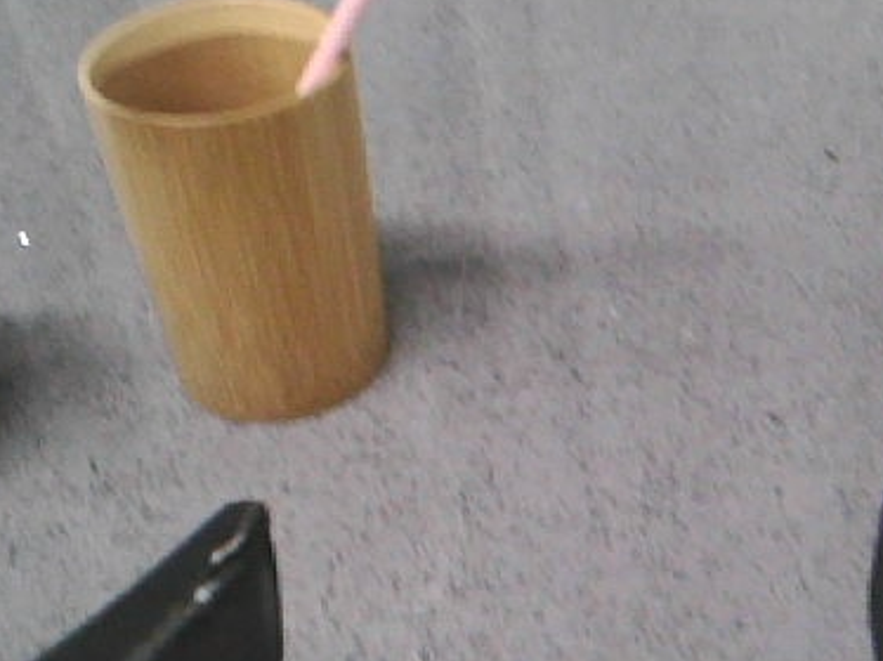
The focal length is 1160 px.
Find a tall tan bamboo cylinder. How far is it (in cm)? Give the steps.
Position in the image: (239, 175)
Edge pixels: (134, 241), (366, 168)
Apparent size = √((366 − 134)² + (241 − 168)²) = 243 px
Real size ≈ 7.7 cm
Distance = focal length × real size / apparent size = 1160 × 7.7 / 243 = 36.8 cm
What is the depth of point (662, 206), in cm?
52.3
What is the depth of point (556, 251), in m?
0.497
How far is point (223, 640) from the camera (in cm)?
9.4
